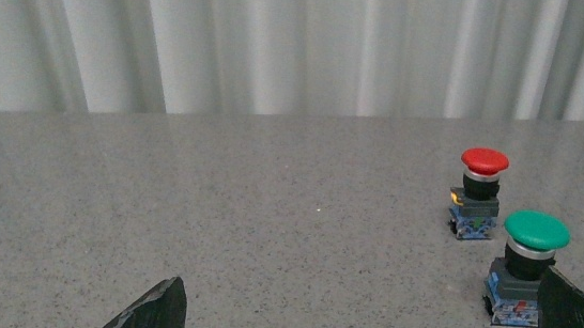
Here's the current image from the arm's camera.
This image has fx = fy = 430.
**7 centimetres forward along the gripper axis — would that still leave it short of the green button at (524,271)?**
Yes

